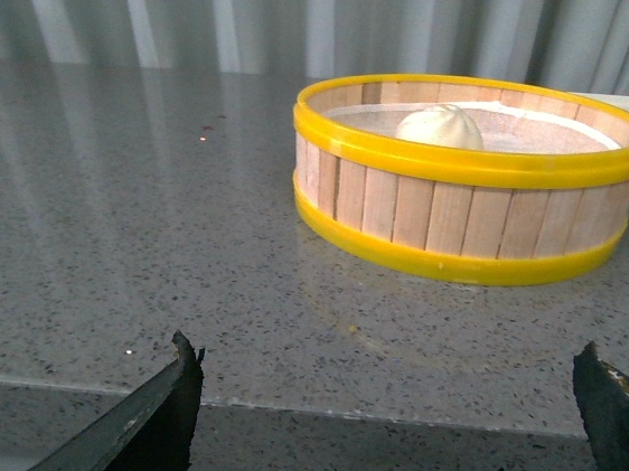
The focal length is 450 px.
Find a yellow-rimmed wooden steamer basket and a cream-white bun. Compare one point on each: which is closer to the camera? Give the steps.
Yellow-rimmed wooden steamer basket: at (486, 217), depth ≈ 21.0 cm
Cream-white bun: at (444, 125), depth ≈ 27.0 cm
Depths: 21.0 < 27.0
Closer: yellow-rimmed wooden steamer basket
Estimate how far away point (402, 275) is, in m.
0.234
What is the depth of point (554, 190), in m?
0.204
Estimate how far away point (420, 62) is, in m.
0.714
